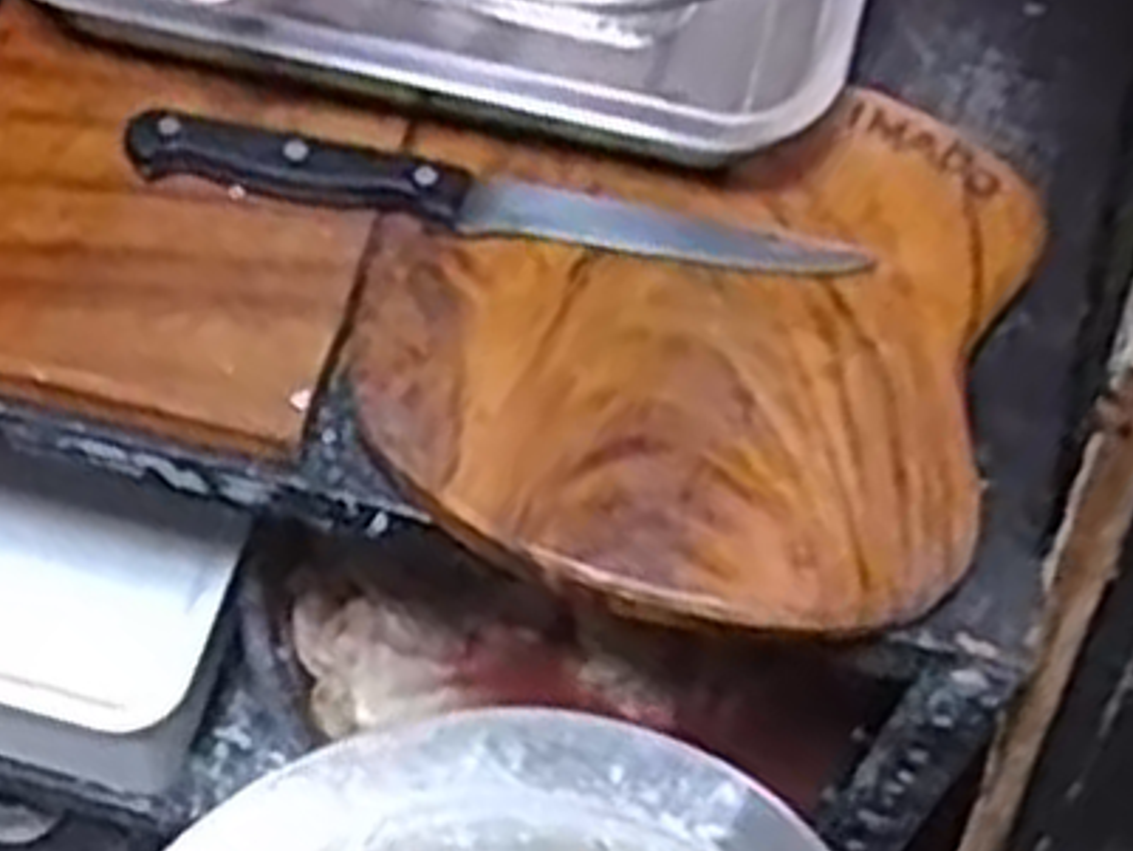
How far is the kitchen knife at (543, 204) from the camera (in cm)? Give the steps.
Opposite edges: (123, 134), (865, 271)
Real size parallel to the image plane ≈ 25.3 cm
Size in pixels = √((865 - 123)² + (271 - 134)²) = 755 px
Focal length ≈ 1970 px
Distance from the camera = focal length × real size / size in pixels = 1970 × 25.3 / 755 = 66.0 cm
